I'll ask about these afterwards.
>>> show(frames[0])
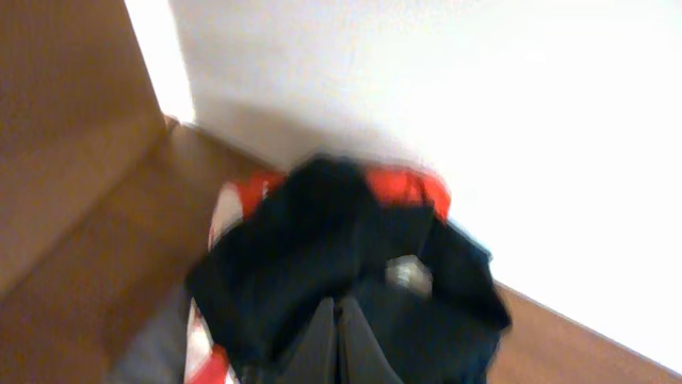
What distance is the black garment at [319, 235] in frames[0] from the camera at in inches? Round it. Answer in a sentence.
I'd say 10 inches.
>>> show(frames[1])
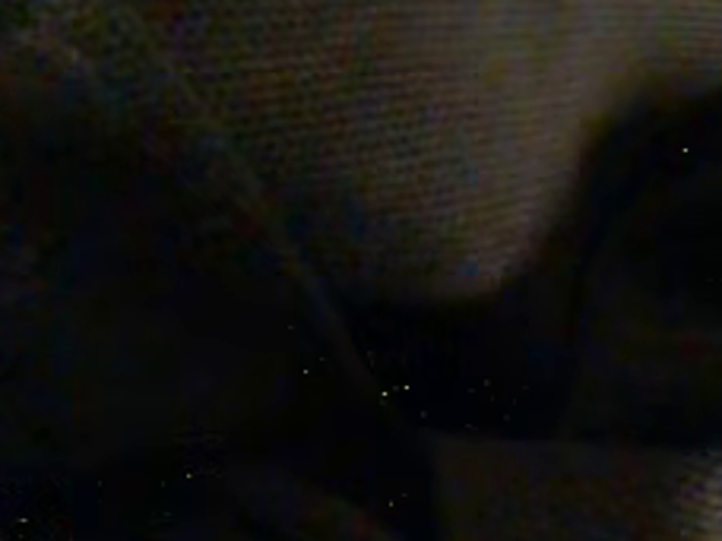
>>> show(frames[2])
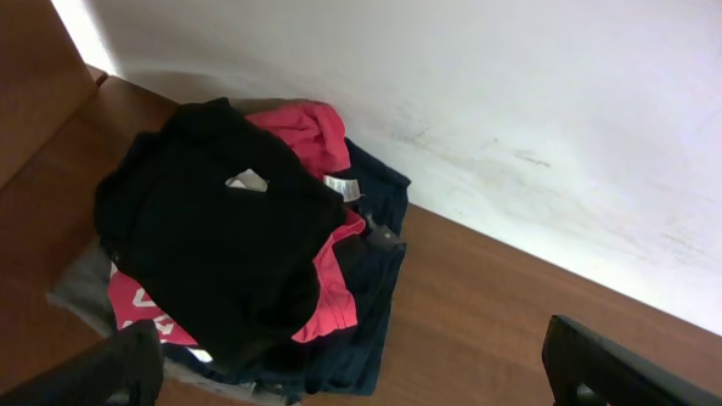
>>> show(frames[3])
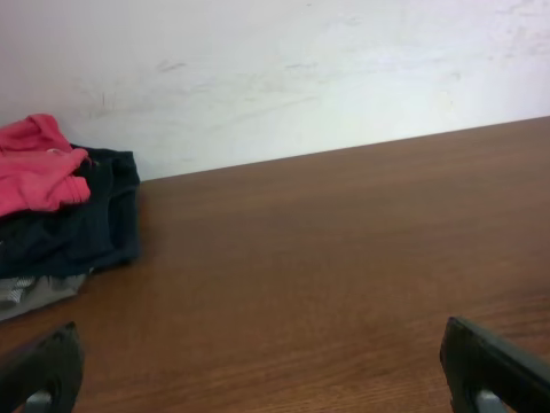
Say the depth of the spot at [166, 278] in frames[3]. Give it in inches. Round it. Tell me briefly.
About 15 inches.
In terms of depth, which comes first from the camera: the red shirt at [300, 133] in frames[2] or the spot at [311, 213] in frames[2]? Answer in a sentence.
The spot at [311, 213] in frames[2] is nearer the lens.
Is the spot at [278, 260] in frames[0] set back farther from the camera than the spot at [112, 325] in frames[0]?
Nope.
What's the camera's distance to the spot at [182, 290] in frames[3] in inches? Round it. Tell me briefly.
15 inches or so.
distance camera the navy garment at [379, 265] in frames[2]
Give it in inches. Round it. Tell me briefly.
16 inches or so.
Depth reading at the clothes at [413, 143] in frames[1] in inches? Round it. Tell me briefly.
Around 4 inches.
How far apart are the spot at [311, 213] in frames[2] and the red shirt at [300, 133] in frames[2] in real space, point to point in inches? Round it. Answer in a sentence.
It's about 5 inches.
